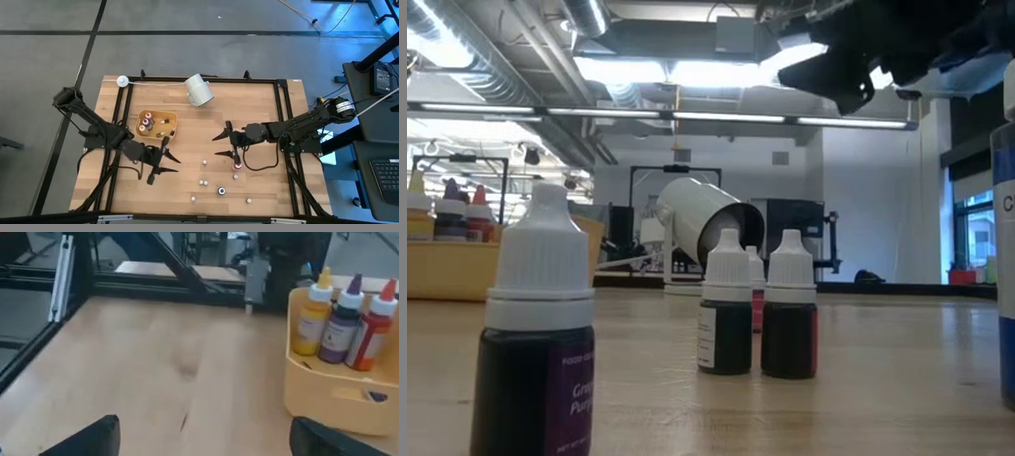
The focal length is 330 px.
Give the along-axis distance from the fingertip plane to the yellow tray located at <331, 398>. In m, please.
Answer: Around 0.190 metres
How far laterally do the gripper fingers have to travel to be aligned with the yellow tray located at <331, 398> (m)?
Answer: 0.135 metres right
